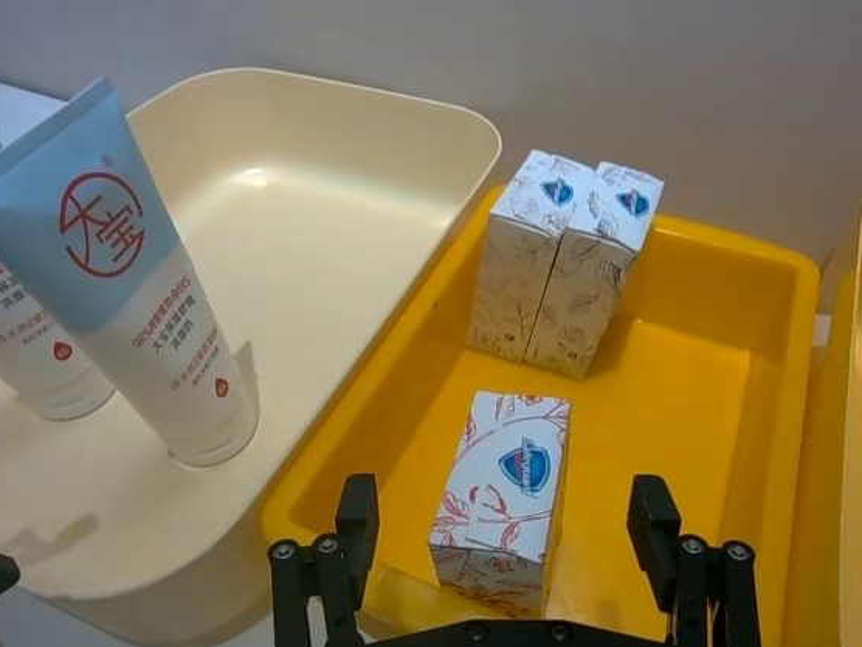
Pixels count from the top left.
Question: The lone carton at (504,481): how wide?
a) 6.3 cm b) 2.0 cm c) 3.5 cm
Answer: c

Question: Figure out the length of the lone carton at (504,481).
a) 13.0 cm b) 3.7 cm c) 6.9 cm
Answer: c

